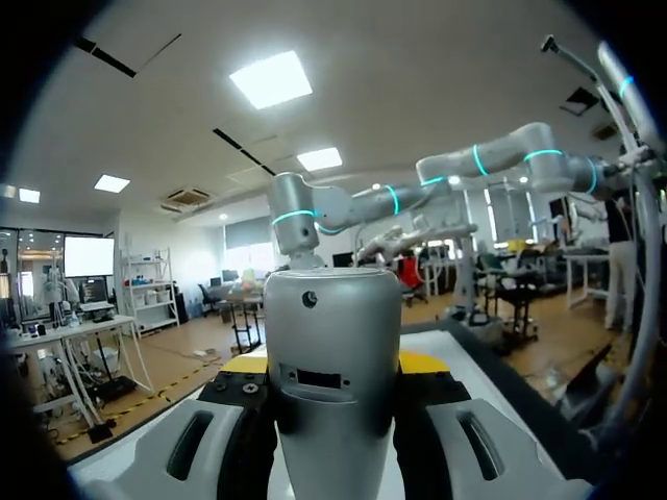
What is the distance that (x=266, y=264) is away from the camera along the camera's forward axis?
17.605 ft

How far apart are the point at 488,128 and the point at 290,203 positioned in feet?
10.961

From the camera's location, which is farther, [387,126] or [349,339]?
[387,126]

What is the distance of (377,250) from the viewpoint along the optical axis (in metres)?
1.757

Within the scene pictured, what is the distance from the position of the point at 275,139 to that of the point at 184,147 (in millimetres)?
1198

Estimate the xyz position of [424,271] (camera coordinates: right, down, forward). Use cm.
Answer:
(193.0, 30.3, 469.4)

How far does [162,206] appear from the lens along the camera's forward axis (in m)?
3.450

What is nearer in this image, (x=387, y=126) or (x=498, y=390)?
(x=498, y=390)

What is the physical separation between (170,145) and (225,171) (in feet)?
3.786

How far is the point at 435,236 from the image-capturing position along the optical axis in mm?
1739

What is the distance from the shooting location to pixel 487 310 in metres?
2.040

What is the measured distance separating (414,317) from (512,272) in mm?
1728

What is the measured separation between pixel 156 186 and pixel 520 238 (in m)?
7.079

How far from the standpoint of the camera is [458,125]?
7.500 ft

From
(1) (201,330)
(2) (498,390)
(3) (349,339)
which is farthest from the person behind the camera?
(1) (201,330)

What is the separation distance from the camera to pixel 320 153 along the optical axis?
2.994 meters

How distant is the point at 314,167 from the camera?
343.6 centimetres

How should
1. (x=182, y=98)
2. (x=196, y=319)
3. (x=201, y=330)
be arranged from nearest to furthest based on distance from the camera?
(x=182, y=98), (x=201, y=330), (x=196, y=319)

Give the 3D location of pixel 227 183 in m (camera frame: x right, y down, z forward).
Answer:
(-1.973, -1.319, 3.425)

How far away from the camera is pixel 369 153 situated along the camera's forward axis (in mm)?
3190

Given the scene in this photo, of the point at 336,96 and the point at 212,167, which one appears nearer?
the point at 336,96

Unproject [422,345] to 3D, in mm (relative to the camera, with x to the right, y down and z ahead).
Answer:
(229, 239, 540)

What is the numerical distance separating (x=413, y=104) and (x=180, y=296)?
5625 millimetres
